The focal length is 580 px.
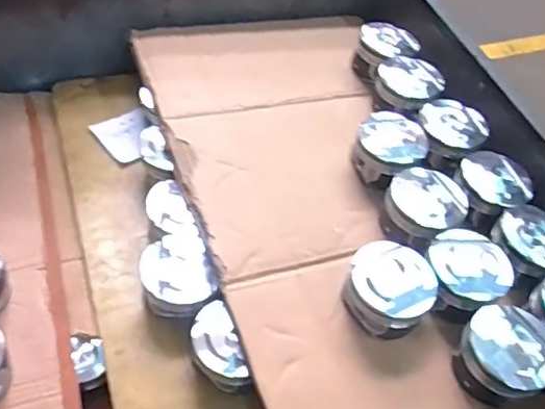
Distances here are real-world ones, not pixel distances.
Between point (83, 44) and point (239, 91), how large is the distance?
9.70 inches

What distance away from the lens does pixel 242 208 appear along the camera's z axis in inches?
26.25

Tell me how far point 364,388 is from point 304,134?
0.35 meters

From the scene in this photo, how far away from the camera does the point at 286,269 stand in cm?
61.8

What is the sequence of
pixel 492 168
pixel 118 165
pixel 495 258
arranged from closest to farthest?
pixel 495 258, pixel 492 168, pixel 118 165

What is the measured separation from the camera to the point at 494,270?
586mm

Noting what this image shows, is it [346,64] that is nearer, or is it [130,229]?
[130,229]

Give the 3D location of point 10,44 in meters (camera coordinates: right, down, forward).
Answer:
(-0.360, -0.221, 0.801)

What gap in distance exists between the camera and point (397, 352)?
0.58 m

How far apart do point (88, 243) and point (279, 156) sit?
10.13 inches

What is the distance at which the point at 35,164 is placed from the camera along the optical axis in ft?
2.46

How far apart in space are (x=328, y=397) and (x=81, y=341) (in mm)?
274

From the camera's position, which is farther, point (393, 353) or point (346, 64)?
point (346, 64)

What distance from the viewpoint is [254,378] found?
0.54 metres

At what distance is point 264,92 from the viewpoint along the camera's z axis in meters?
0.80

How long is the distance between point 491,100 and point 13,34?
640 mm

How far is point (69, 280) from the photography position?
656mm

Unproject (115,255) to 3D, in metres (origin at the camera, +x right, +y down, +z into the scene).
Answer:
(-0.182, 0.059, 0.668)

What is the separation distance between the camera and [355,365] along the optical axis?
0.56 meters

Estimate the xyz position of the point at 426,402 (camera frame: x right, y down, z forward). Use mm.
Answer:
(148, 190, 551)

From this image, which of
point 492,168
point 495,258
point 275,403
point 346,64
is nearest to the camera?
point 275,403

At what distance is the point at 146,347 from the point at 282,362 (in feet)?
0.51

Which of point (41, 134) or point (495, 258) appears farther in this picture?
point (41, 134)
